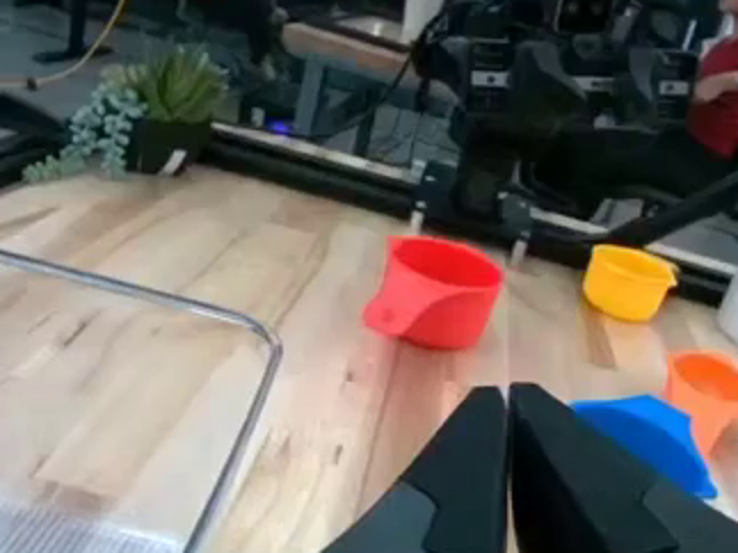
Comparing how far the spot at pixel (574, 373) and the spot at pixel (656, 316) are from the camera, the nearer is the spot at pixel (574, 373).
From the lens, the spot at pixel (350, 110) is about 110.5 inches away.
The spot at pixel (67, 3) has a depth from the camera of 180.5 inches.
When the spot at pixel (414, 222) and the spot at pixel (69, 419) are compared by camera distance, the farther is the spot at pixel (414, 222).
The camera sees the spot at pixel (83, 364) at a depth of 15.9 inches.
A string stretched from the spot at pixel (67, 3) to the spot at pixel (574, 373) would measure 189.1 inches.
